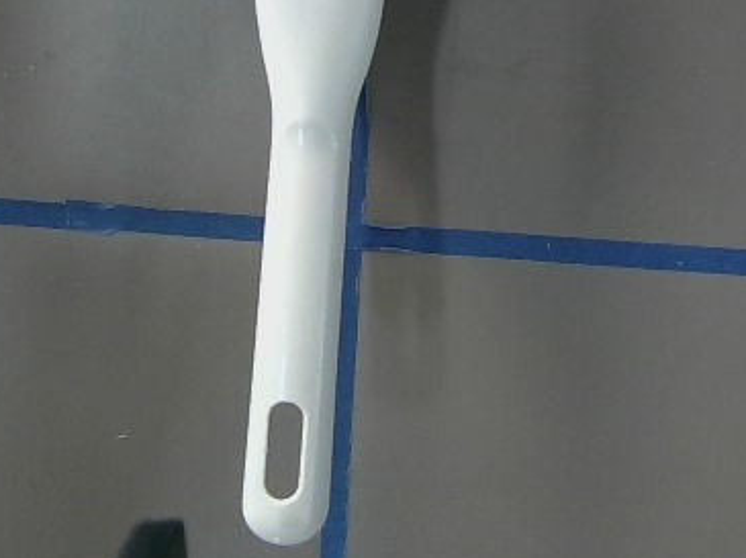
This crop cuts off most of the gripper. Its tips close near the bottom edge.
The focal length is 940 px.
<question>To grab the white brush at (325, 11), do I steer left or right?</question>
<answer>Left</answer>
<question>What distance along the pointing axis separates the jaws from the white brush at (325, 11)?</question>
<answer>0.112 metres</answer>
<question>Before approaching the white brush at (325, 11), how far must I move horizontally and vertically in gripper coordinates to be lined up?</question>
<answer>Left 0.033 metres; up 0.100 metres</answer>
